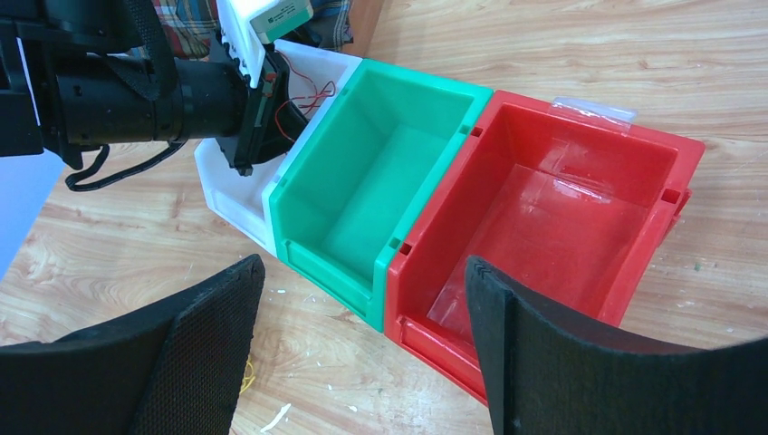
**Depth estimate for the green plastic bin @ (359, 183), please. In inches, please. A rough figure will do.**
around 14 inches

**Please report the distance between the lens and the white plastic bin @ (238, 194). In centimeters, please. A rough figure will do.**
around 40 centimeters

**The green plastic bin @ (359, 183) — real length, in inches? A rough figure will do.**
around 7 inches

